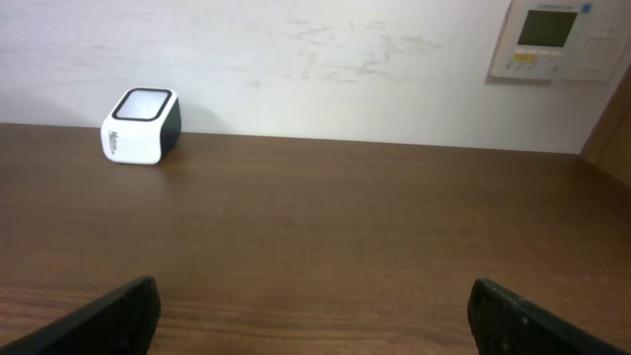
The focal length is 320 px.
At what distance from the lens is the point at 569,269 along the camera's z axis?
0.358 meters

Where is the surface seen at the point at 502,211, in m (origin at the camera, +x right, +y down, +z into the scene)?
(0.269, 0.050, 0.451)

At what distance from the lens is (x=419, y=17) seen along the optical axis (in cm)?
52.9

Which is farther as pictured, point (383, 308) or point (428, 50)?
point (428, 50)

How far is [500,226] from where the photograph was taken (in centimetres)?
42.0

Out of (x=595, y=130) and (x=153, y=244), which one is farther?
(x=595, y=130)

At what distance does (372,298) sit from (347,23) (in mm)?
436

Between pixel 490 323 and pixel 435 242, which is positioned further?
pixel 435 242

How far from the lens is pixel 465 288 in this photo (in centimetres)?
32.3

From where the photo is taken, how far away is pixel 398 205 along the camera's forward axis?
1.470 ft

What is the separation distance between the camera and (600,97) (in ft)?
1.967

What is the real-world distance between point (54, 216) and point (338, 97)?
0.460 metres

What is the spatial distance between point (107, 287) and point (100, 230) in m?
0.096

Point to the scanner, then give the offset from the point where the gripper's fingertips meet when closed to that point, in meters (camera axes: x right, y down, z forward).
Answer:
(141, 125), offset (-0.258, -0.111, 0.385)

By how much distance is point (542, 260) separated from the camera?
1.207ft

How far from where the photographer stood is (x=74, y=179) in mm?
451

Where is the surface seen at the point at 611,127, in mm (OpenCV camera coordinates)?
(563, -91, 597)

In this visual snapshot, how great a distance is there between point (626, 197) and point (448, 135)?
0.293 m
